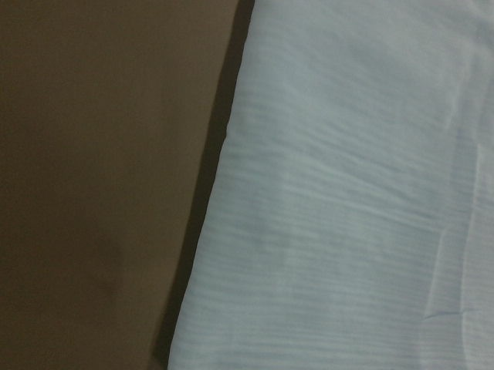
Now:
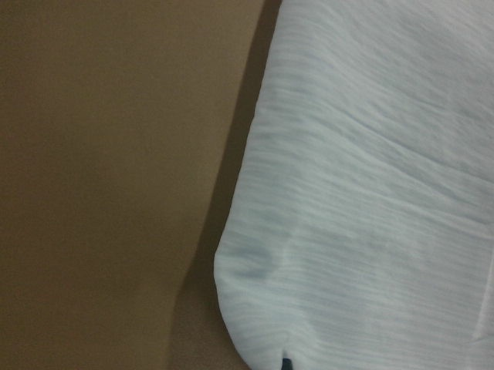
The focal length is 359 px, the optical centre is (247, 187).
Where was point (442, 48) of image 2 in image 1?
[390, 71]
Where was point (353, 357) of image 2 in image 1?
[322, 337]
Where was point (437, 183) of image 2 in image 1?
[389, 186]
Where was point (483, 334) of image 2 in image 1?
[433, 312]
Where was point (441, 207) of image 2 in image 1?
[393, 207]
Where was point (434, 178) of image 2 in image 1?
[387, 183]
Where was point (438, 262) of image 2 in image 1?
[392, 254]
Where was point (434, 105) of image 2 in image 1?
[384, 121]
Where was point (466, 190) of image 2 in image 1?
[414, 191]
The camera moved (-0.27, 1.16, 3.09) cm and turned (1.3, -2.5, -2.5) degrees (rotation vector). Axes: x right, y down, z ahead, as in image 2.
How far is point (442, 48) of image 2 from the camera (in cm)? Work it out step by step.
In image 1: (390, 71)
Lens distortion: small
Corrected for the turn = (390, 71) rotated by (-1.3, 2.5, 2.5) degrees = (412, 85)
Parallax in y = 85 - 48 = 37 px
Pixels from centre = 85 - 187 = -102 px
Depth = (focal length × move down - pixels from centre × move ahead) / parallax = (359 × 1.16 - (-102) × 3.09) / 37 = (416.44 - (-315.18)) / 37 = 731.62 / 37 = 19.8 cm
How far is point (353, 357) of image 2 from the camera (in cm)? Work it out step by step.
In image 1: (322, 337)
Lens distortion: small
Corrected for the turn = (322, 337) rotated by (-1.3, 2.5, 2.5) degrees = (332, 352)
Parallax in x = 332 - 353 = -21 px
Pixels from centre = 332 - 247 = 85 px
Depth = (focal length × move right - pixels from centre × move ahead) / parallax = (359 × (-0.27) - 85 × 3.09) / (-21) = (-96.93 - 262.65) / (-21) = -359.58 / (-21) = 17.1 cm
